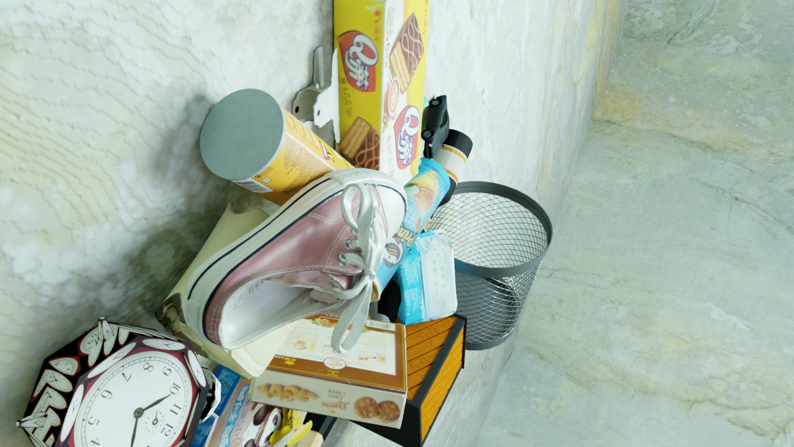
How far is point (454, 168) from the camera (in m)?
0.879
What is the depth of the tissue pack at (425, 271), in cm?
85.7
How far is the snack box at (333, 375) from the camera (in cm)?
58.3
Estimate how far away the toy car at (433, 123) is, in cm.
85.0
